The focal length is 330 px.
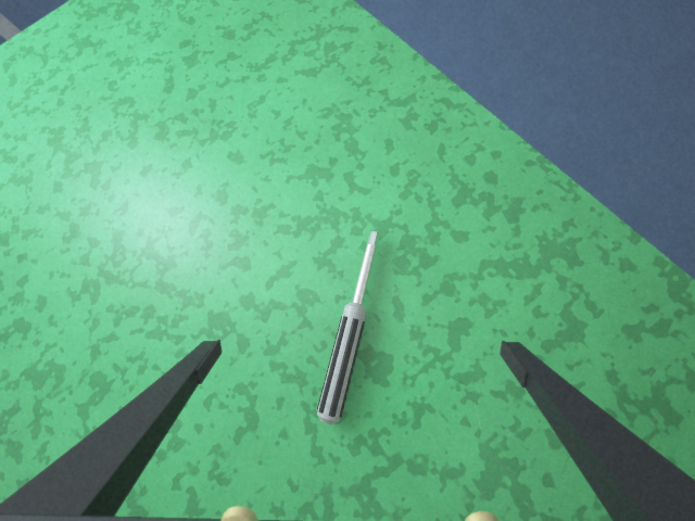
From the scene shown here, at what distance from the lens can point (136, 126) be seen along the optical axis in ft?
0.940

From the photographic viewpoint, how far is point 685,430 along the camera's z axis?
17.7 centimetres

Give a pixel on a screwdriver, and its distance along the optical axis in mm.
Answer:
(346, 345), 197 mm

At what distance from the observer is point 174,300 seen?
0.236m

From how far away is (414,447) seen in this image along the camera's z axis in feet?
0.626

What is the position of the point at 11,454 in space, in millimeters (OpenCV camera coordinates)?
(-225, 130, 219)

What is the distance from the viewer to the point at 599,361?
191 mm

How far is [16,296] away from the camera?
0.253m

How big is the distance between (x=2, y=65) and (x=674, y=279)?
60.1 centimetres

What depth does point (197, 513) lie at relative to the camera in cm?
19.5

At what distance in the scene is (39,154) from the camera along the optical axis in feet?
0.956

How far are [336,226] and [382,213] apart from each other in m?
0.035

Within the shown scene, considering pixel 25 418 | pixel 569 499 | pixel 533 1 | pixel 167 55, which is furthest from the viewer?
pixel 533 1

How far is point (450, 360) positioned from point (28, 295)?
0.315 m

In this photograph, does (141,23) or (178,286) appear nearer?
(178,286)

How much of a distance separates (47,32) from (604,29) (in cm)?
132.2

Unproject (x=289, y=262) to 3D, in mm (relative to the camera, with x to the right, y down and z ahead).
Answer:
(-41, 1, 233)

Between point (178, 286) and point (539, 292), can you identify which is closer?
point (539, 292)
